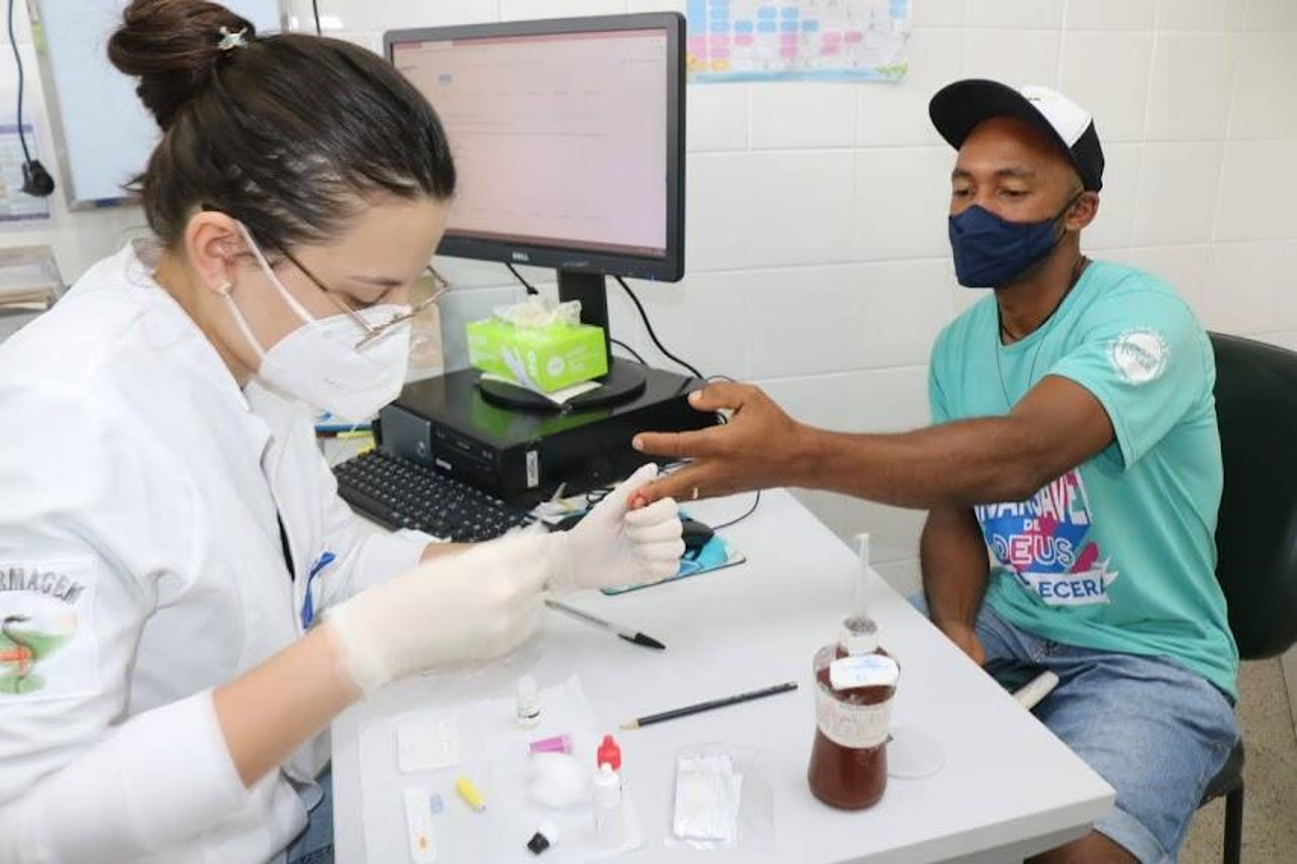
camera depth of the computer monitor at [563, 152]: 163 centimetres
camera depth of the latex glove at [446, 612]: 111 centimetres
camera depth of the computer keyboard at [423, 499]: 156 centimetres
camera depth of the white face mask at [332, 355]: 121 centimetres
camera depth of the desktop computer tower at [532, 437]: 155 centimetres
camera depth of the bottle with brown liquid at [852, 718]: 106 centimetres
